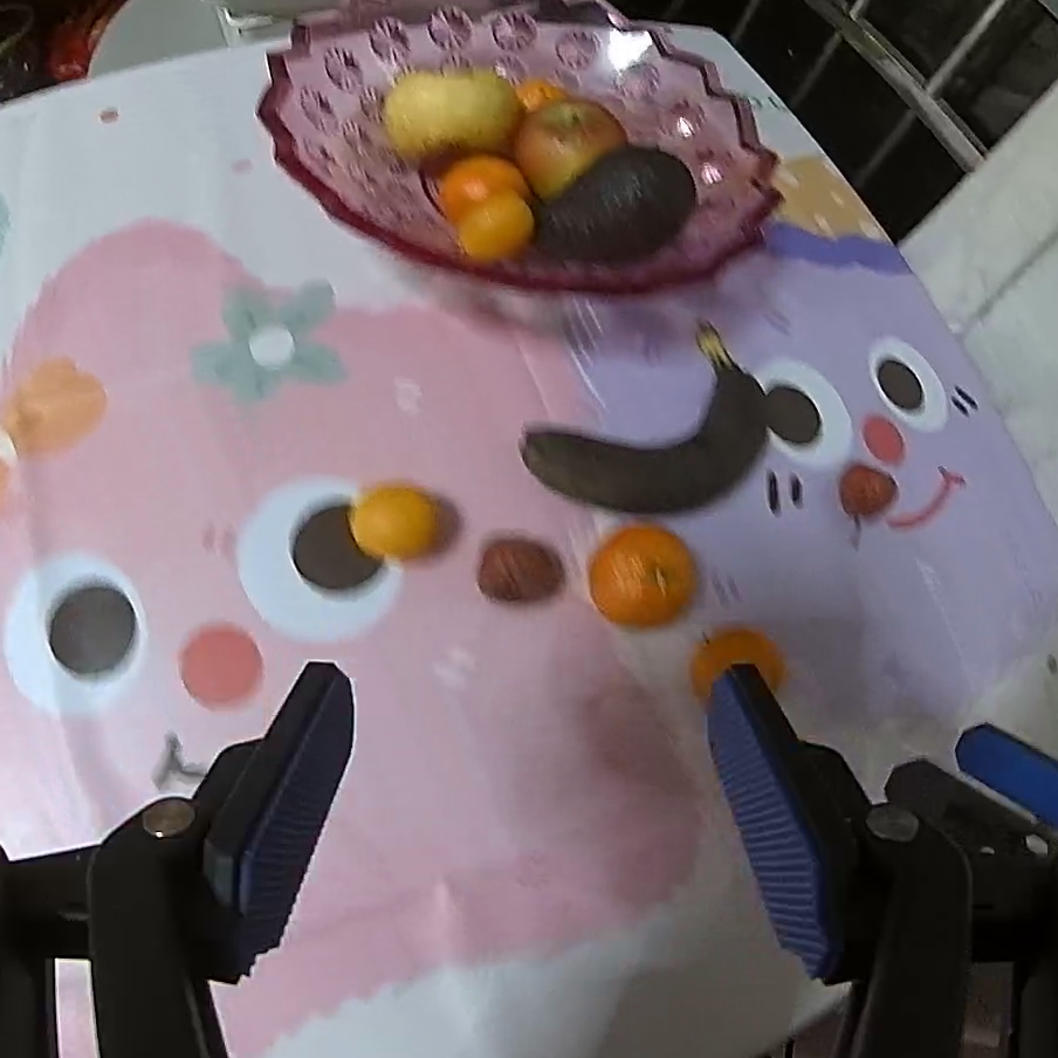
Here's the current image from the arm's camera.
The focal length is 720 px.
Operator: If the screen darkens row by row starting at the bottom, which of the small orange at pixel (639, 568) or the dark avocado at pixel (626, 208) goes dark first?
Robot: the small orange
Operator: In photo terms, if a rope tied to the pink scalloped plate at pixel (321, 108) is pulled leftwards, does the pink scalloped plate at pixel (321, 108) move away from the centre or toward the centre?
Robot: away from the centre
